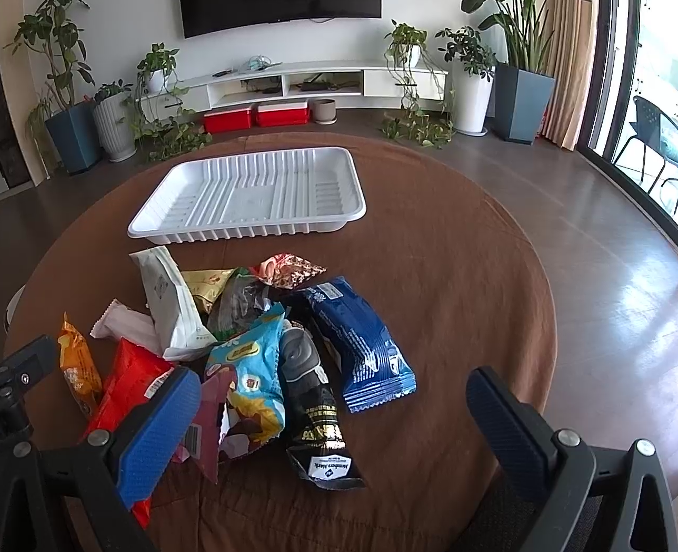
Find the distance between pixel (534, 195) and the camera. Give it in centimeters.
141.6 cm
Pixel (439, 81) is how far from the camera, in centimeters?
171.0 cm
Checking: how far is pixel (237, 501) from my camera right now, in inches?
6.1 in
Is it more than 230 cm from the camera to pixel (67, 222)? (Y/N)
N
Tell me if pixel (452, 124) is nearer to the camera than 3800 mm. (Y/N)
Y
